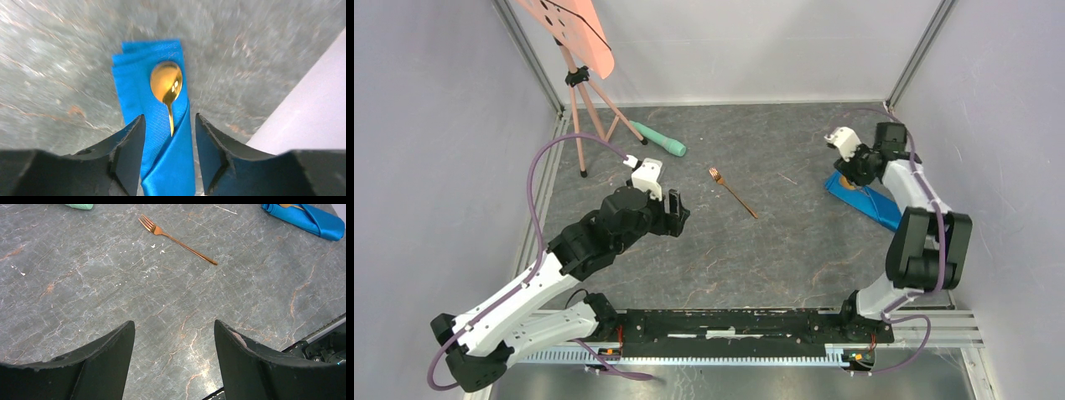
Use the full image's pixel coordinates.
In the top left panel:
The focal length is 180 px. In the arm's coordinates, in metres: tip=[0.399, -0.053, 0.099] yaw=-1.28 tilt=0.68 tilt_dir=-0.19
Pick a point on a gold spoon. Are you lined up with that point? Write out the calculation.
Gold spoon: at (166, 84)
Spot straight below the gripper: (151, 97)
Offset right in the image ≈ 0.017 m
Offset up in the image ≈ 0.017 m
Image right, in the arm's axes = (cos(yaw), sin(yaw)) = (cos(-1.28), sin(-1.28)) = (0.287, -0.958)
Image up, in the arm's axes = (-sin(yaw), cos(yaw)) = (0.958, 0.287)
Move = offset right · image right + offset up · image up = 0.017 · (0.287, -0.958) + 0.017 · (0.958, 0.287) = (0.021, -0.011) m
Target = tip + move = (0.399, -0.053) + (0.021, -0.011) = (0.420, -0.064) m
Distance to move = √(0.021² + (-0.011)²) = 0.024 m
Lined up (within 0.02 m)? 0.024 ≥ 0.02, so no
